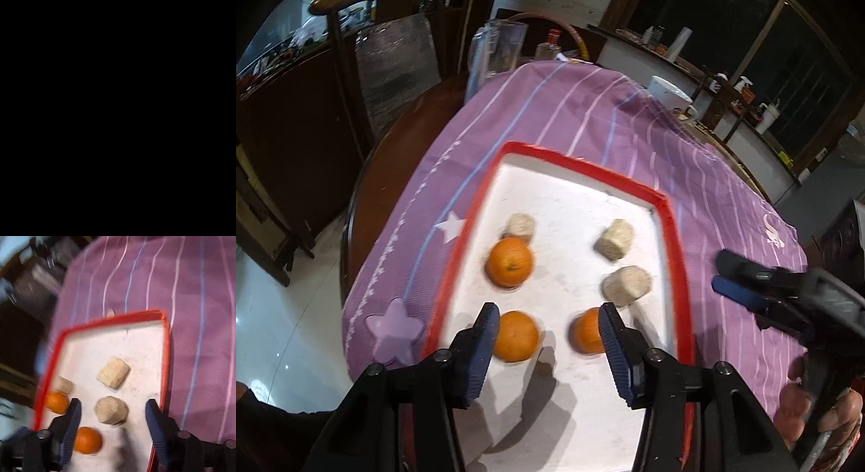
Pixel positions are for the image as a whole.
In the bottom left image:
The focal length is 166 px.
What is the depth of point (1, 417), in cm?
199.0
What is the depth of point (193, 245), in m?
0.241
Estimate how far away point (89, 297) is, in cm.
31.2
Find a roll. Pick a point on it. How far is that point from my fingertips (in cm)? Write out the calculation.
Where the fingertips would meet: pixel (113, 404), depth ≈ 12.9 cm
Roll: pixel (111, 410), depth ≈ 16.7 cm
Forward = object depth − fingertip depth = 16.7 − 12.9 = 3.8 cm
Right of the fingertips ≈ -0.2 cm
Down from the fingertips ≈ 1.8 cm
Total distance = √(forward² + right² + down²) = √(3.8² + (-0.2)² + 1.8²) = 4.2 cm
